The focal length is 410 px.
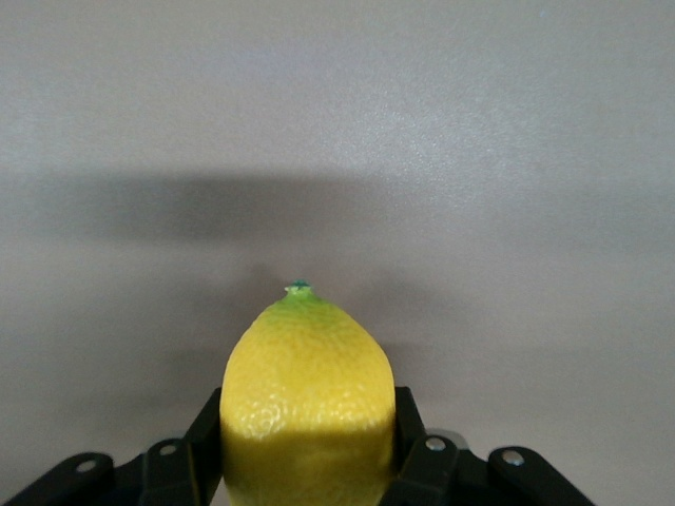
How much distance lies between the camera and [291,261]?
17.8 centimetres

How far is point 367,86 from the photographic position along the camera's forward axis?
0.16 m

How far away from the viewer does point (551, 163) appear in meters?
0.17

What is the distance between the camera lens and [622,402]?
192 millimetres

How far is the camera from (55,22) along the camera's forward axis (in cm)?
15.8

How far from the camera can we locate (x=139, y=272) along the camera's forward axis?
178 millimetres

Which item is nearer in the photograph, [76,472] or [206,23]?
[76,472]

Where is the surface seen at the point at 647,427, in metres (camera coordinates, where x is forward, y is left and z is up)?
(0.195, -0.148, -0.083)

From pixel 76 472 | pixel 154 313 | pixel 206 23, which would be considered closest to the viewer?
pixel 76 472

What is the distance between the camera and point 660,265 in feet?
0.59

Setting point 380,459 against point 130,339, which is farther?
point 130,339

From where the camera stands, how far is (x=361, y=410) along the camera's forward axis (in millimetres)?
120

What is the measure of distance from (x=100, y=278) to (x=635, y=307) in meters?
0.24

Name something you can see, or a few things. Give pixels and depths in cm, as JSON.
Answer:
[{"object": "lemon", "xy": [307, 406], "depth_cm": 11.7}]

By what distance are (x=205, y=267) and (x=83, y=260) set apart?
53mm

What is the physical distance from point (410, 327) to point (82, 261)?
0.484 feet

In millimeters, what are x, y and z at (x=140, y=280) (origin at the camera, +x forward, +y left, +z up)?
(179, 88, -12)

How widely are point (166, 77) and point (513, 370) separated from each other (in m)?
0.20
